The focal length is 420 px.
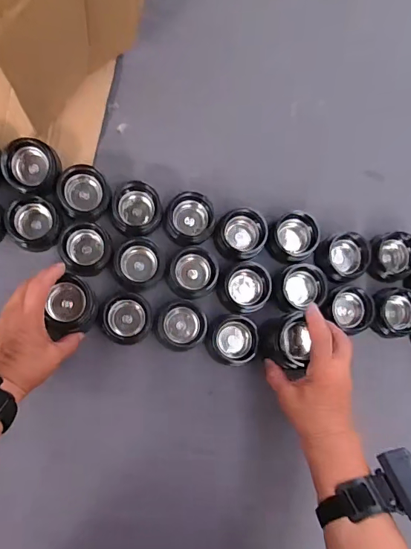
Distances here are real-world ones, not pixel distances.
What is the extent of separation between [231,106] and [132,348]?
1.209 feet

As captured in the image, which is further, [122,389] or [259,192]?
[259,192]

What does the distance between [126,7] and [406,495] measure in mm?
603

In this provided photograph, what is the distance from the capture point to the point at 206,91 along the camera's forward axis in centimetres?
64.7

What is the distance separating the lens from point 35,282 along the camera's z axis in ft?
1.418

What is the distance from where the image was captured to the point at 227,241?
57.3cm

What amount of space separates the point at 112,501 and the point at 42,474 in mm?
102

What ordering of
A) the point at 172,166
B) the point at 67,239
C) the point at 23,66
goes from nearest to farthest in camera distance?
the point at 23,66 → the point at 67,239 → the point at 172,166

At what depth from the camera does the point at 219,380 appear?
55.1 cm

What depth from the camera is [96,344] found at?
0.518 meters

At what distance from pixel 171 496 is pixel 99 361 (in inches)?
8.39

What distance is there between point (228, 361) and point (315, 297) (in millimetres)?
146

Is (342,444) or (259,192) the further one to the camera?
(259,192)

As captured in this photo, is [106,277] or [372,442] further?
[372,442]

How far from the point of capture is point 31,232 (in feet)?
1.750

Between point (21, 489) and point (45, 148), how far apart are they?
419mm

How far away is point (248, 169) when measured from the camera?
0.627 m

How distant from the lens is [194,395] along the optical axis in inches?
21.78

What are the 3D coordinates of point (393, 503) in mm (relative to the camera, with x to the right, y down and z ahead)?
(189, 235, 413)

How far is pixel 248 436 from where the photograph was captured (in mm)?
550

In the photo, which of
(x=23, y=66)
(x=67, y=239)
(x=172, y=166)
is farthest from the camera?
(x=172, y=166)

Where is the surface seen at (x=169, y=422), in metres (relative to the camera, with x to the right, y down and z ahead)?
(-0.051, 0.207, 0.552)

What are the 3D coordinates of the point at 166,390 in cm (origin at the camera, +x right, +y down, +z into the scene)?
(-5.5, 16.1, 54.9)
